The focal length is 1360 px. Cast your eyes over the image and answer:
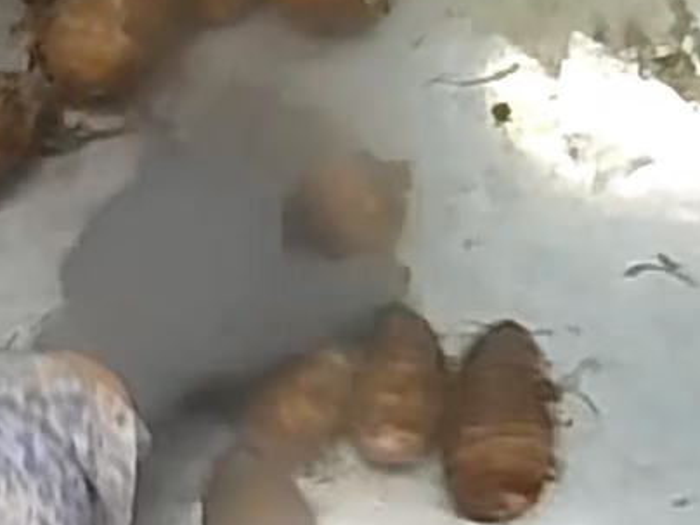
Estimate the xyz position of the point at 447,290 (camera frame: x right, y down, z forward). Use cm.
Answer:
(4.2, 1.2, 59.3)

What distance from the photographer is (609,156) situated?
0.615 m

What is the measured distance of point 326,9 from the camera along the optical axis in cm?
60.0

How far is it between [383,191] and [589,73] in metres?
0.126

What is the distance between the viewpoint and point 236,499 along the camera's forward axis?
53.6cm

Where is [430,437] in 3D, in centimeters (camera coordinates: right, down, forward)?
(3.1, 6.8, 53.7)

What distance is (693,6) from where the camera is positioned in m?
0.643

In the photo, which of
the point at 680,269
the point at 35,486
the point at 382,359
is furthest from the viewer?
the point at 680,269

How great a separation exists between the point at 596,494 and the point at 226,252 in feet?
0.579

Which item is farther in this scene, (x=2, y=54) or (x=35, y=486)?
(x=2, y=54)

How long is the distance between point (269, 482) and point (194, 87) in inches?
7.23

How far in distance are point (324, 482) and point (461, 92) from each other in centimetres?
19.3

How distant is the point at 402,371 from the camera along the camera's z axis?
539 mm

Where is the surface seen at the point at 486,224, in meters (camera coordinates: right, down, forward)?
(0.059, -0.017, 0.605)

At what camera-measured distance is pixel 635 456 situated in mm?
563

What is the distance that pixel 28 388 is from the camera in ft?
1.413

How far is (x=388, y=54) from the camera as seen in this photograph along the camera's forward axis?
0.639 metres

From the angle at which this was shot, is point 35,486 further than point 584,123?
No

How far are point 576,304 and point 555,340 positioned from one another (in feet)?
0.064

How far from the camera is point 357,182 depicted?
1.832ft

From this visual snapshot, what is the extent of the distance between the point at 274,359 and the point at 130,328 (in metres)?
0.058

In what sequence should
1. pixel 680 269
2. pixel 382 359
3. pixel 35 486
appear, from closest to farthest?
pixel 35 486 → pixel 382 359 → pixel 680 269
